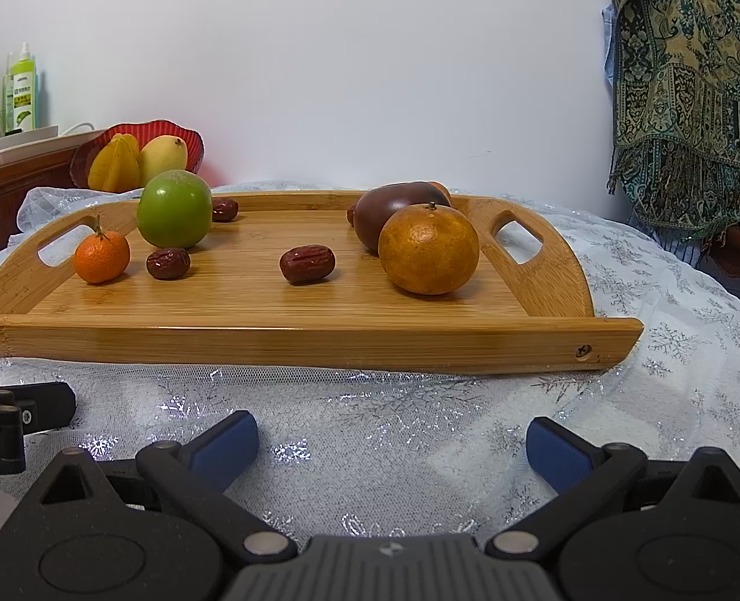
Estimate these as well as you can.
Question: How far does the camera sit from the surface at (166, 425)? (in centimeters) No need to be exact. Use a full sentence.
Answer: The surface at (166, 425) lies at roughly 15 cm from the camera.

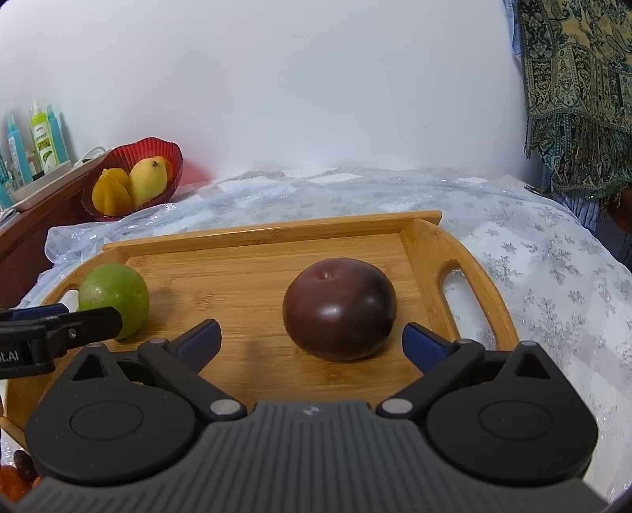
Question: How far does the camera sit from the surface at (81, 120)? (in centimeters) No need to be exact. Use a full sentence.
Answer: The surface at (81, 120) lies at roughly 55 cm from the camera.

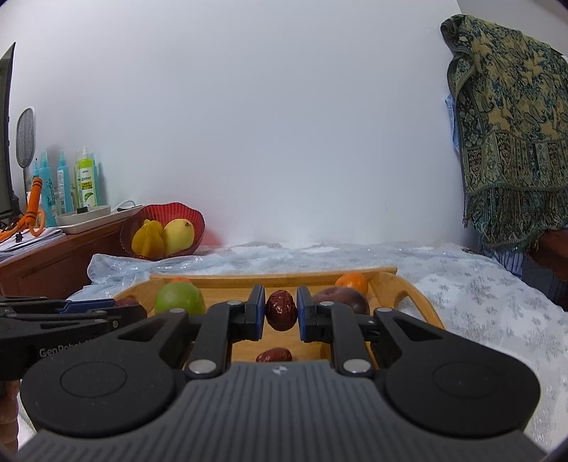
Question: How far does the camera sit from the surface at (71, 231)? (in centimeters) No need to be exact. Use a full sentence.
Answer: The surface at (71, 231) lies at roughly 46 cm from the camera.

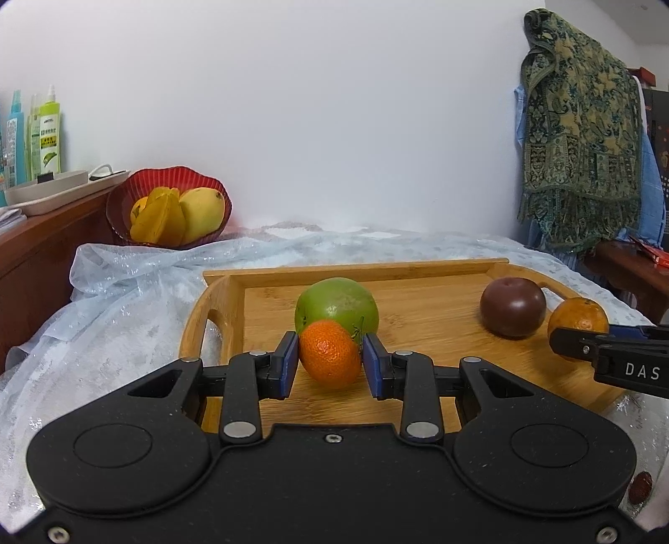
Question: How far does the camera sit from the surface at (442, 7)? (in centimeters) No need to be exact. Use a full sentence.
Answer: The surface at (442, 7) lies at roughly 51 cm from the camera.

